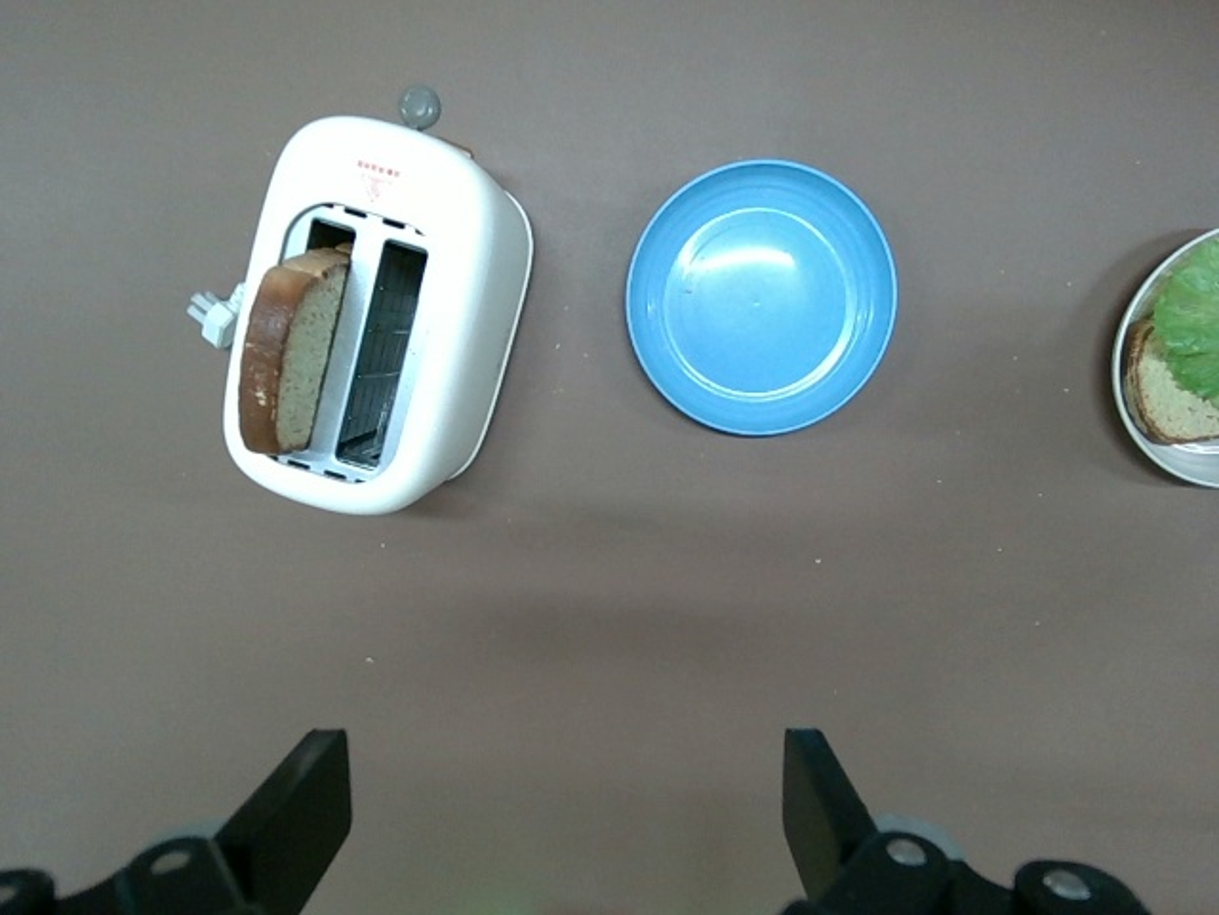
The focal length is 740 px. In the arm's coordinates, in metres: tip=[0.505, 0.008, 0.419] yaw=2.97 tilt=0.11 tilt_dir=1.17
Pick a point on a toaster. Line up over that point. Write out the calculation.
Toaster: pixel (439, 239)
Where the gripper would land: (616, 440)
Gap right in the image ~ -0.091 m
Gap up in the image ~ 0.138 m
Image right, in the arm's axes = (cos(yaw), sin(yaw)) = (cos(2.97), sin(2.97)) = (-0.985, 0.171)
Image up, in the arm's axes = (-sin(yaw), cos(yaw)) = (-0.171, -0.985)
Move = gap right * image right + gap up * image up = -0.091 * (-0.985, 0.171) + 0.138 * (-0.171, -0.985) = (0.066, -0.151) m
New position = tip + move = (0.505, 0.008) + (0.066, -0.151) = (0.571, -0.143) m
Length of the move = sqrt(0.066**2 + (-0.151)**2) = 0.165 m
Lined up before the move (within 0.02 m)? 0.165 >= 0.02, so no
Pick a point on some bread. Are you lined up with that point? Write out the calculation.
Bread: pixel (294, 313)
Where the gripper would land: (616, 440)
Gap right in the image ~ -0.148 m
Gap up in the image ~ 0.099 m
Image right, in the arm's axes = (cos(yaw), sin(yaw)) = (cos(2.97), sin(2.97)) = (-0.985, 0.171)
Image up, in the arm's axes = (-sin(yaw), cos(yaw)) = (-0.171, -0.985)
Move = gap right * image right + gap up * image up = -0.148 * (-0.985, 0.171) + 0.099 * (-0.171, -0.985) = (0.129, -0.123) m
New position = tip + move = (0.505, 0.008) + (0.129, -0.123) = (0.634, -0.115) m
Length of the move = sqrt(0.129**2 + (-0.123)**2) = 0.178 m
Lined up (within 0.02 m)? 0.178 >= 0.02, so no
